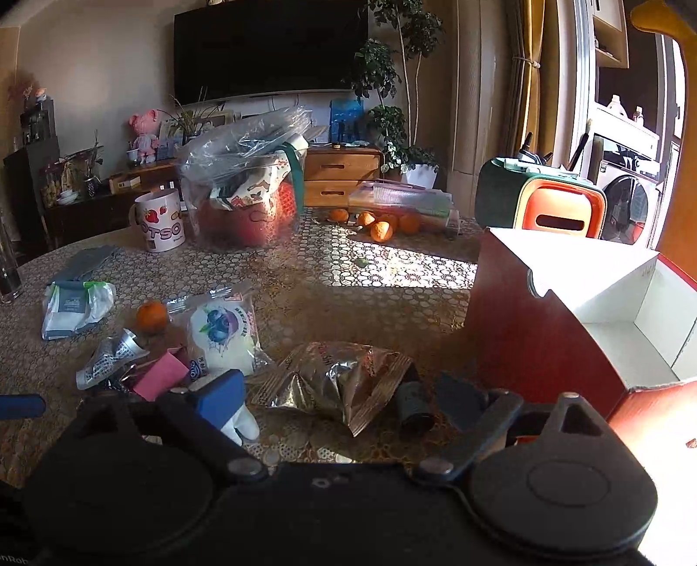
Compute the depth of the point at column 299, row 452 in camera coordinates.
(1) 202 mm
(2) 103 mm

(1)

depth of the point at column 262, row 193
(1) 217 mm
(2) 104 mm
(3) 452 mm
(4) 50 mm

(3)

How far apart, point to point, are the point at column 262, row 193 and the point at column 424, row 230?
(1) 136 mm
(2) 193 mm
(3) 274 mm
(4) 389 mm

(3)

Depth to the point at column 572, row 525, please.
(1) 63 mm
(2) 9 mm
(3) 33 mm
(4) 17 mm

(3)

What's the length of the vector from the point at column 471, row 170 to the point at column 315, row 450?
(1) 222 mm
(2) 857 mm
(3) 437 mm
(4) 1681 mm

(4)

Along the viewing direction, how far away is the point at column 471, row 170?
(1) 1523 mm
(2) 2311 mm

(1)

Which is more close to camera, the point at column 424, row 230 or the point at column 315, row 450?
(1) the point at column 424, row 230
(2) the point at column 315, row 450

(2)

